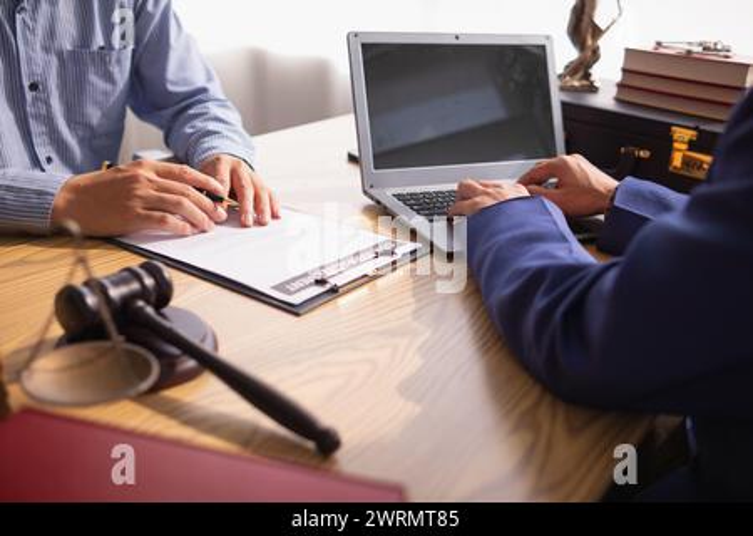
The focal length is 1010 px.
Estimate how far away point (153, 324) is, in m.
0.914
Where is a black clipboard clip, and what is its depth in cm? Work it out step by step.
Pixel: (348, 267)
Opposite edges: (317, 285), (397, 248)
Size in the image = sqrt((397 - 317)^2 + (285 - 248)^2) = 88 px
Real size: about 9.5 cm
Distance = focal length * real size / size in the image = 1010 * 9.5 / 88 = 109.0 cm
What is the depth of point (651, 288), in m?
0.835
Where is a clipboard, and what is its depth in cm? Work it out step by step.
Pixel: (303, 278)
Opposite edges: (112, 242), (420, 255)
Size in the image = sqrt((420 - 112)^2 + (255 - 242)^2) = 308 px
Real size: about 33.2 cm
Distance = focal length * real size / size in the image = 1010 * 33.2 / 308 = 108.9 cm
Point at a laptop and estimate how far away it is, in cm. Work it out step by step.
Pixel: (449, 118)
Opposite edges: (360, 164), (553, 64)
Size in the image = sqrt((553 - 360)^2 + (164 - 64)^2) = 217 px
Real size: about 29.4 cm
Distance = focal length * real size / size in the image = 1010 * 29.4 / 217 = 136.8 cm
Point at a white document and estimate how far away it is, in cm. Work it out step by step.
Pixel: (280, 253)
Opposite edges: (119, 240), (414, 250)
Size in the image = sqrt((414 - 119)^2 + (250 - 240)^2) = 295 px
Real size: about 33.4 cm
Distance = focal length * real size / size in the image = 1010 * 33.4 / 295 = 114.4 cm
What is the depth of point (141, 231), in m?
1.187
